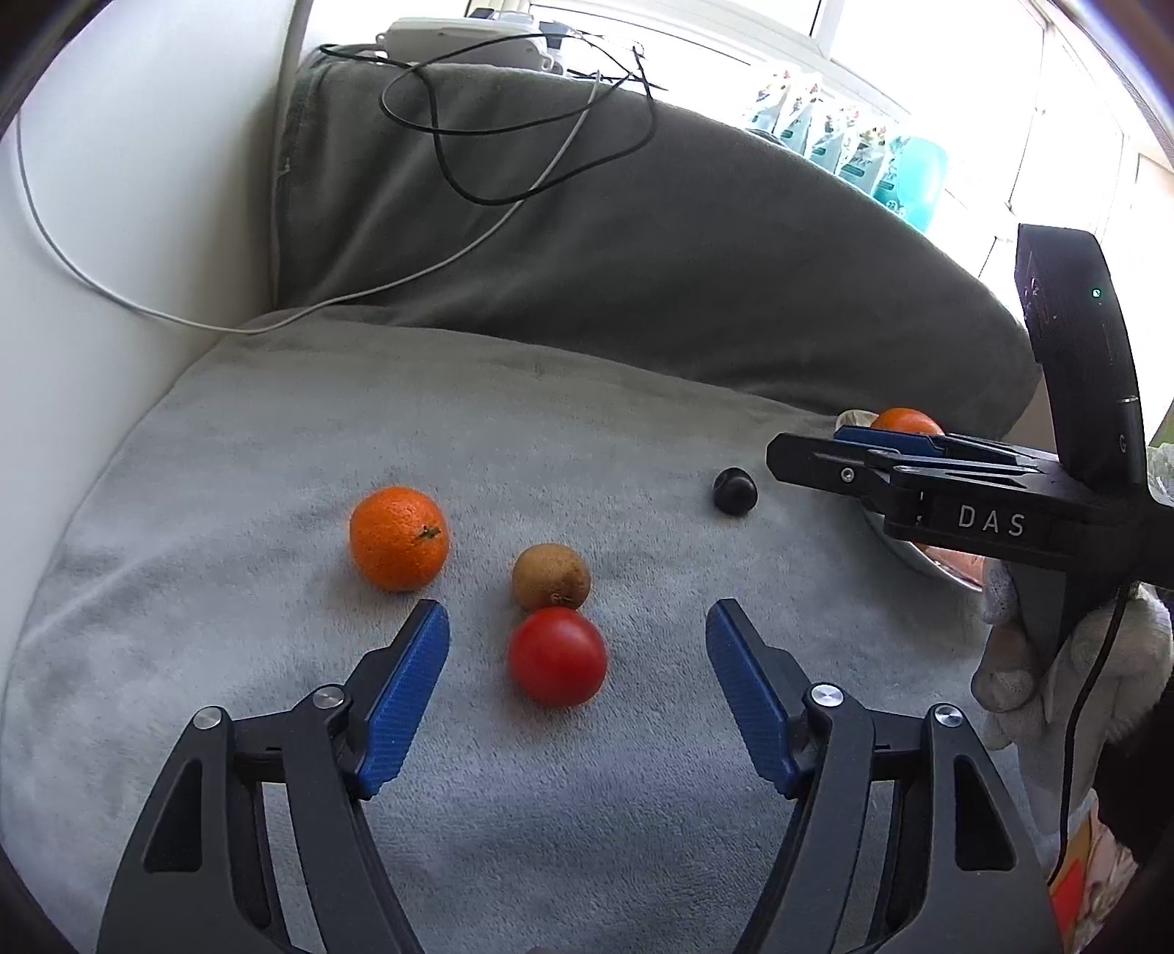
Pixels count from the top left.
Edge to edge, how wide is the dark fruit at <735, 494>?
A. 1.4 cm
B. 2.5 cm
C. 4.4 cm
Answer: B
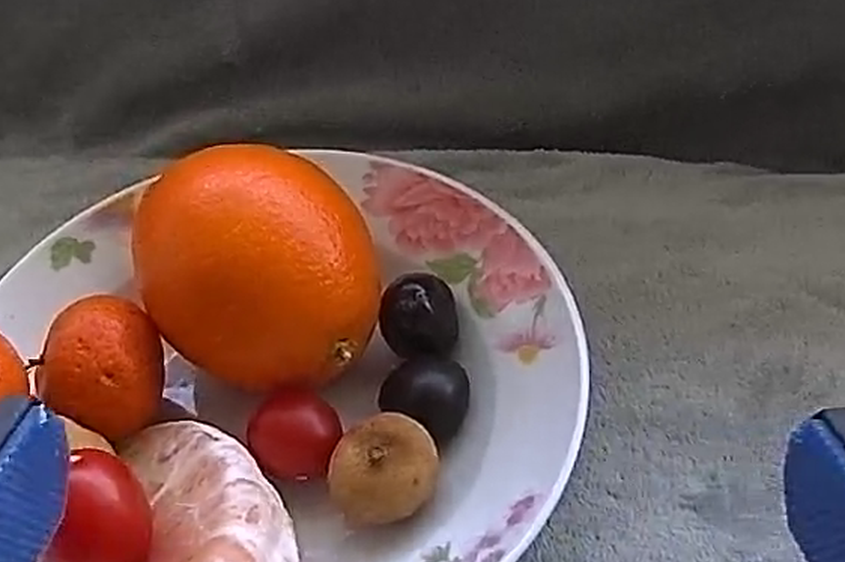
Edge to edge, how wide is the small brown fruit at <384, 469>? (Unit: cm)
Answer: 2.8 cm.
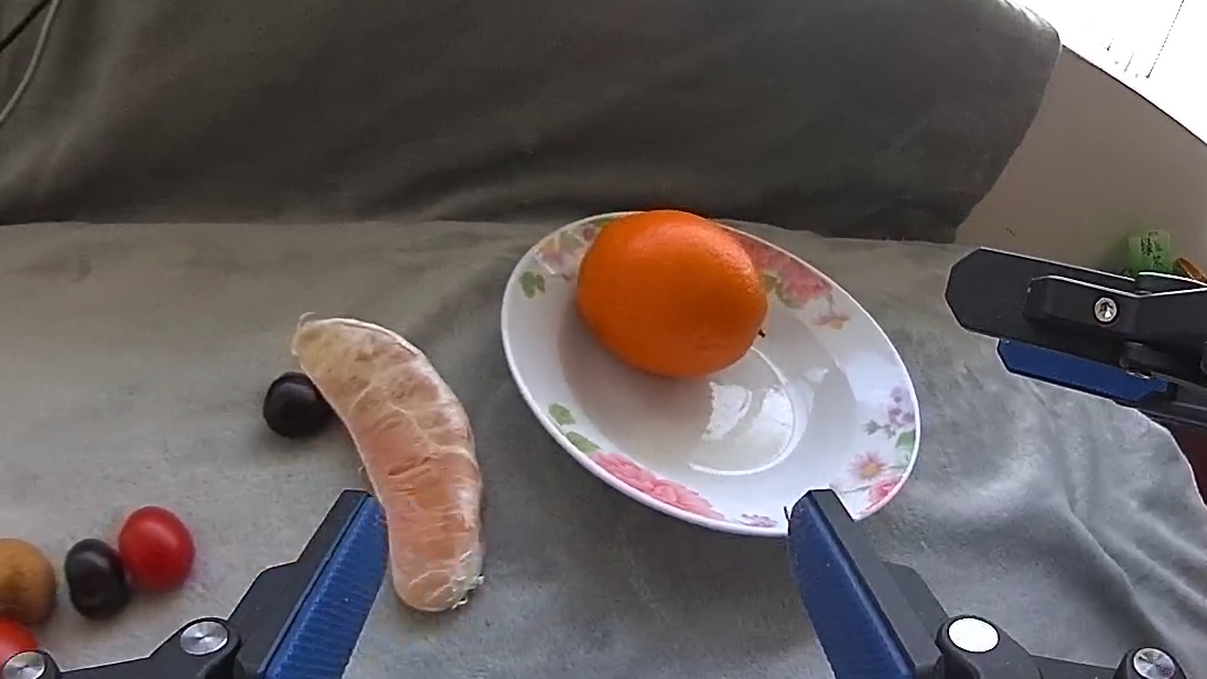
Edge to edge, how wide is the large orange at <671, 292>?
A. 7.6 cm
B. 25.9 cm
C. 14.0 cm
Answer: A
